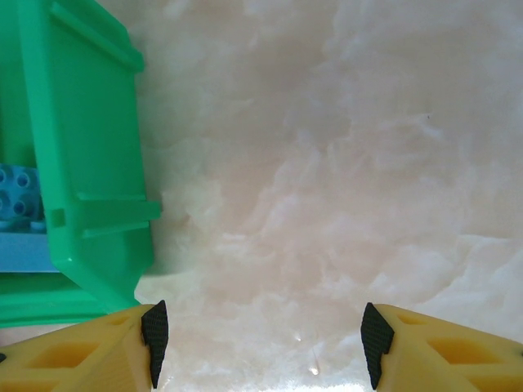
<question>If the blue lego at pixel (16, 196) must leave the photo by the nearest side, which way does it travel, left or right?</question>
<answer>left</answer>
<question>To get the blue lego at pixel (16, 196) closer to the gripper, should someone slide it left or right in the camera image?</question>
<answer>right</answer>
